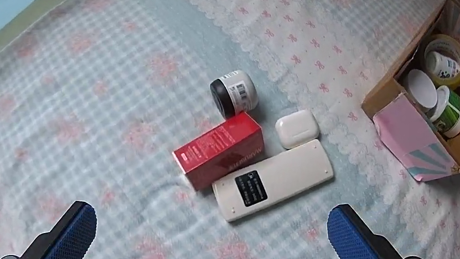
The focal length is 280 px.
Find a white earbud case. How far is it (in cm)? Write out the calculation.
Location: (297, 127)
Endpoints: (291, 113), (303, 143)
Size in the image = sqrt((303 - 291)^2 + (143 - 113)^2) = 32 px
Real size: about 4.3 cm
Depth = focal length * real size / size in the image = 280 * 4.3 / 32 = 37.6 cm
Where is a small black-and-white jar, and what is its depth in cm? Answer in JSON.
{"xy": [234, 91], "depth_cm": 33.7}
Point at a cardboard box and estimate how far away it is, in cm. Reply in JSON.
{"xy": [415, 139], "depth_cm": 29.5}
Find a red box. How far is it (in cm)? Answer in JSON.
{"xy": [220, 149], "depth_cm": 31.9}
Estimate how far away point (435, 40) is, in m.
0.343
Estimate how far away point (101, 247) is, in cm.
32.5
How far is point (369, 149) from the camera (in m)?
0.357
